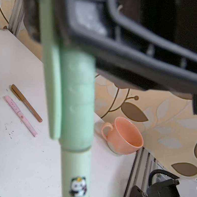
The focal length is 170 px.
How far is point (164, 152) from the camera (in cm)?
67.2
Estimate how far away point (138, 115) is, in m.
0.666
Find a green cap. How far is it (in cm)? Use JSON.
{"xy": [77, 98], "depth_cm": 5.5}
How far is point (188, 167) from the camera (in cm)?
65.1
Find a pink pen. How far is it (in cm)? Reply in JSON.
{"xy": [20, 115], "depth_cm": 46.0}
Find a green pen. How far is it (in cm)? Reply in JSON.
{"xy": [76, 172], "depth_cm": 6.2}
